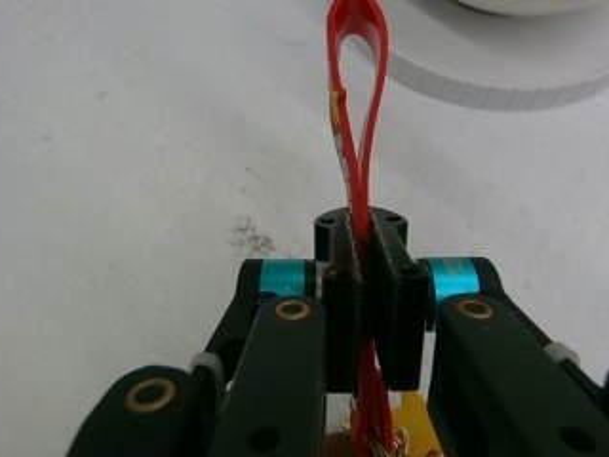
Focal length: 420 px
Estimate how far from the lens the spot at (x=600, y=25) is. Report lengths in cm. 17.9 cm.
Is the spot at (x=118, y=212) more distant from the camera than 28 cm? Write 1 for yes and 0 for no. 0
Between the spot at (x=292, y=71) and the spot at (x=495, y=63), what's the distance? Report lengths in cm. 9.1 cm.
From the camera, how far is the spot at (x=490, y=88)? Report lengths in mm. 174 mm.
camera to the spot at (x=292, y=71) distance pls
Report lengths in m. 0.198 m.
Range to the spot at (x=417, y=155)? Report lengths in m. 0.180 m.
